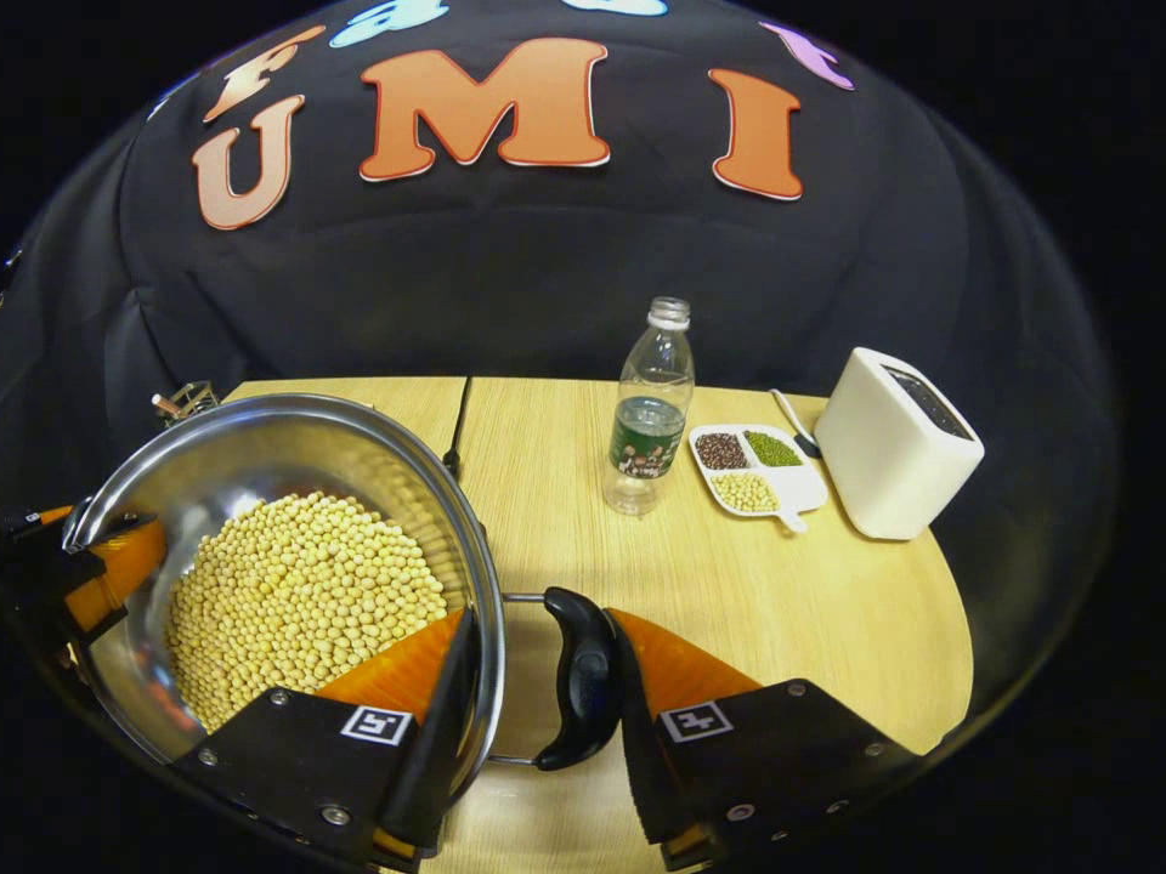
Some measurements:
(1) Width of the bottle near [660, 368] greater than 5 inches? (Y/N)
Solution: N
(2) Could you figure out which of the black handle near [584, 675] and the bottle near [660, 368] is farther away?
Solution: The bottle
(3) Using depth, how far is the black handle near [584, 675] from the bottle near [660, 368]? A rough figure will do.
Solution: 9 inches
